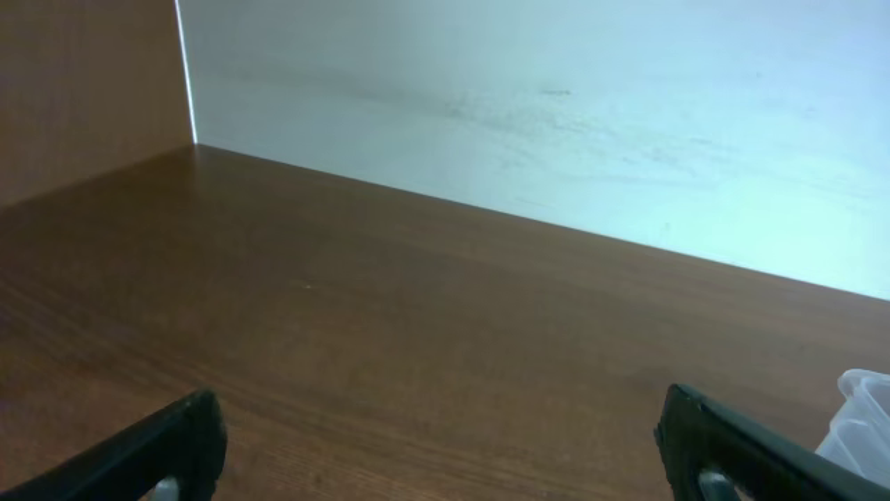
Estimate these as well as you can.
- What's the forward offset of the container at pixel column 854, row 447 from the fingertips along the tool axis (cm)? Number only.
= 9.8
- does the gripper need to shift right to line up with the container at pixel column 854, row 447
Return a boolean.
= true
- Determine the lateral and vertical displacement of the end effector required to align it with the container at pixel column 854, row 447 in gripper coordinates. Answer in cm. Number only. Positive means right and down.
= 21.7, 12.6
